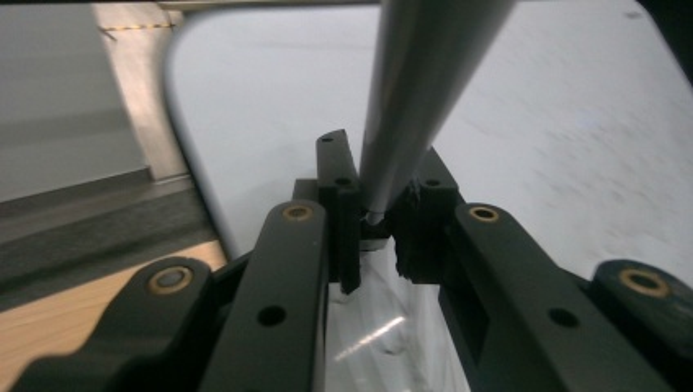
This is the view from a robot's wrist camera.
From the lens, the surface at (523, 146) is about 0.178 meters away.
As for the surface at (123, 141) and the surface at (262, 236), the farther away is the surface at (123, 141).
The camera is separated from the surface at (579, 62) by 0.227 meters.
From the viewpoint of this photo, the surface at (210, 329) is 0.062 meters away.
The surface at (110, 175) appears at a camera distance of 1.258 meters.
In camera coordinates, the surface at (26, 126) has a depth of 1.043 meters.
